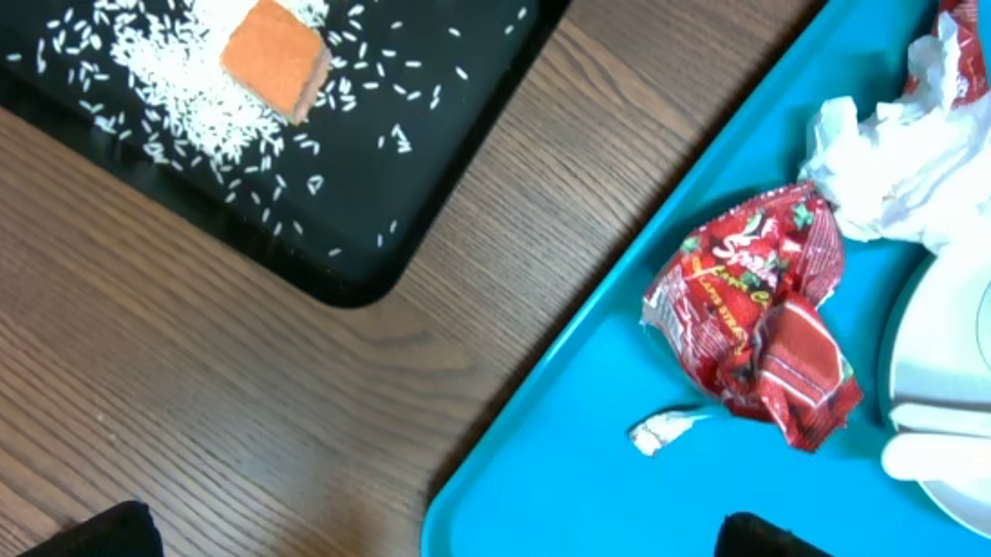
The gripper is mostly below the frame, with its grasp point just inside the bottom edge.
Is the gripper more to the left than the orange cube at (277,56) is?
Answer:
No
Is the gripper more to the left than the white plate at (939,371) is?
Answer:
Yes
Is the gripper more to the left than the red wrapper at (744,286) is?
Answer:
Yes
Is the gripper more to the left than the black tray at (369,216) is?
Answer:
No
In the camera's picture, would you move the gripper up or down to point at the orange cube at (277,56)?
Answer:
up
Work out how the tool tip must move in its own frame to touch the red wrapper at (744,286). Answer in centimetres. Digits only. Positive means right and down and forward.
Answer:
14.4, 3.2, 18.5
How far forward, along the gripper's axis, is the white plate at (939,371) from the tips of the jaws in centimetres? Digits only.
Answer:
18.3
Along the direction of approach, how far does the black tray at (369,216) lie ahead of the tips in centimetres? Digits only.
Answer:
21.1
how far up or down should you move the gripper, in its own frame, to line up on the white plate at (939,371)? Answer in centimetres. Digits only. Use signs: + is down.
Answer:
7.7
